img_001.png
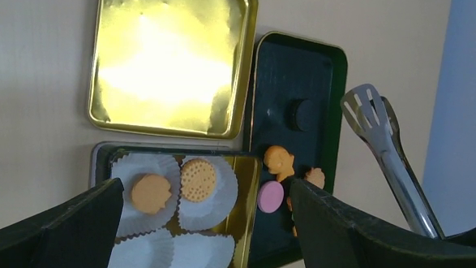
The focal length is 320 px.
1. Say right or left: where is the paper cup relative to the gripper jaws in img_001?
left
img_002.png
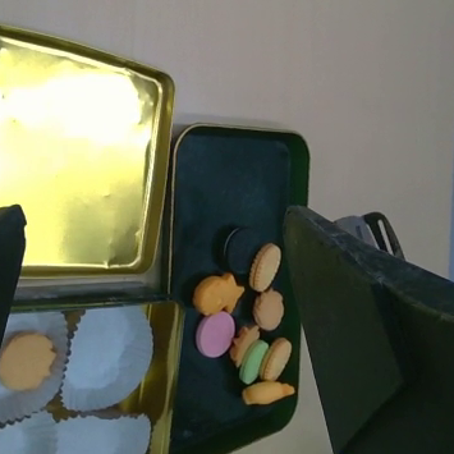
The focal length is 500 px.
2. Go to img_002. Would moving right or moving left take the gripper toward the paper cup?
left
